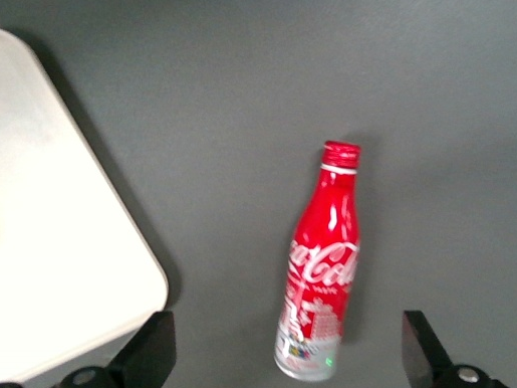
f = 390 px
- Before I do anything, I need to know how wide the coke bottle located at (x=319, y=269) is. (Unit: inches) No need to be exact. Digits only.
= 2
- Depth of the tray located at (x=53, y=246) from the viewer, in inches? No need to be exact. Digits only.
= 13
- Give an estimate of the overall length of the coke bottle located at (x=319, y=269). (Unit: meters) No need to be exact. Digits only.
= 0.19
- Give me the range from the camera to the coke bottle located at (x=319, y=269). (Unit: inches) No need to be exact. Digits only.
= 11
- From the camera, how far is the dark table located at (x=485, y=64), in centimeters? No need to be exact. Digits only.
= 30
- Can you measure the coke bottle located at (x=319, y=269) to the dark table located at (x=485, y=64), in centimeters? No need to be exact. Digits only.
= 20
